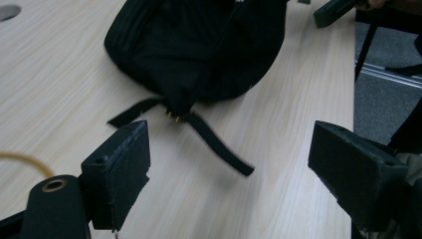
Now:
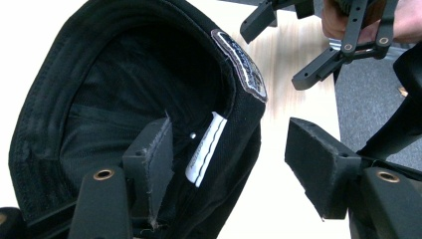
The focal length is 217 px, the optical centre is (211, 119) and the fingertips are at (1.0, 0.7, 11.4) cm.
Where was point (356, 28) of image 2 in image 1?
out of view
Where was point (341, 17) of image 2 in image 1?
out of view
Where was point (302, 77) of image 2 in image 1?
[322, 10]
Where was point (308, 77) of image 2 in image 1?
[326, 10]
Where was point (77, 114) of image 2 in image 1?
[149, 29]
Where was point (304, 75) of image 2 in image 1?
[323, 9]
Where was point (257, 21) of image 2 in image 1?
out of view
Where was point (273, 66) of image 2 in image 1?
[302, 28]
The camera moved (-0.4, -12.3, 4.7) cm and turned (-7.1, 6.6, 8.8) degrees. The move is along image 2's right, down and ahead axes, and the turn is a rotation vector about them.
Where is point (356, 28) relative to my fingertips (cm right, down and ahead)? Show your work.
In image 1: out of view, so can't triangulate
Estimated depth ~ 17.2 cm
Right of the camera ~ 11.7 cm
Down from the camera ~ -7.3 cm
From the fingertips = (right, down, depth) - fingertips = (11.7, -7.3, 17.2) - (1.0, 0.7, 11.4) = (10.7, -8.0, 5.8) cm
Between the fingers? no
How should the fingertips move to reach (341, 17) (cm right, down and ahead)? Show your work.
In image 1: out of view, so can't triangulate
Estimated depth ~ 20.9 cm
Right of the camera ~ 12.8 cm
Down from the camera ~ -10.0 cm
From the fingertips = (right, down, depth) - fingertips = (12.8, -10.0, 20.9) - (1.0, 0.7, 11.4) = (11.8, -10.7, 9.5) cm
Between the fingers? no
